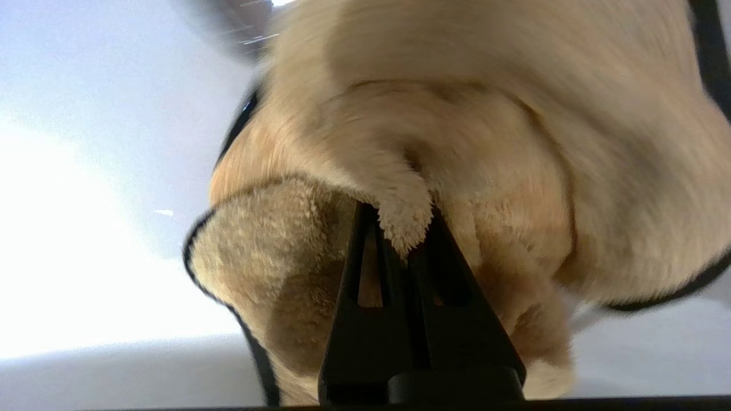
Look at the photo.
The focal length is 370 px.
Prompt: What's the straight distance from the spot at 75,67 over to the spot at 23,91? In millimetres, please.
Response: 25 millimeters

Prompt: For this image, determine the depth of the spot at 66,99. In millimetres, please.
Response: 146 millimeters

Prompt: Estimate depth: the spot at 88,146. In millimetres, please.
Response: 152 millimeters

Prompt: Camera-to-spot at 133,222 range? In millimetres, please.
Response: 163 millimeters

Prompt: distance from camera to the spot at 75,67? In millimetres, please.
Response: 142 millimeters

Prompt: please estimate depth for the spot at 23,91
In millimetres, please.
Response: 145 millimeters

